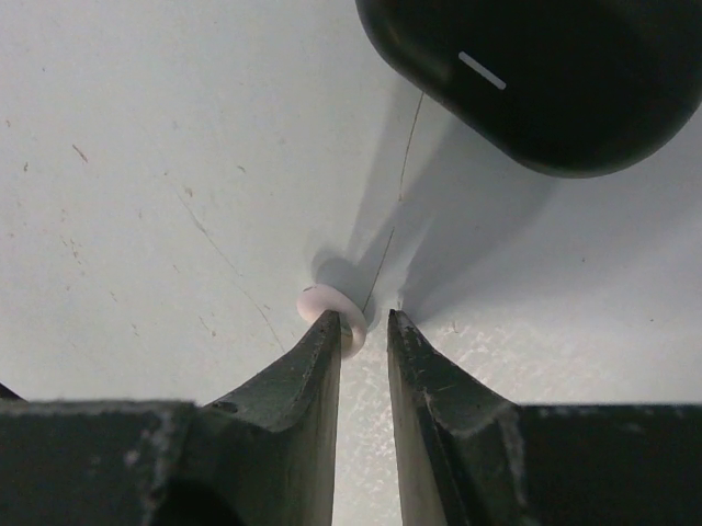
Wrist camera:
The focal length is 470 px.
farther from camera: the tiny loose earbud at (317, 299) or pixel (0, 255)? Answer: Pixel (0, 255)
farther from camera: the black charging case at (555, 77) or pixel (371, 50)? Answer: Pixel (371, 50)
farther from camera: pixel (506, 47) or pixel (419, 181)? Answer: Pixel (419, 181)
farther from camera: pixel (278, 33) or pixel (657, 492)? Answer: Pixel (278, 33)
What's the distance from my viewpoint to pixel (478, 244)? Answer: ~12.4 centimetres
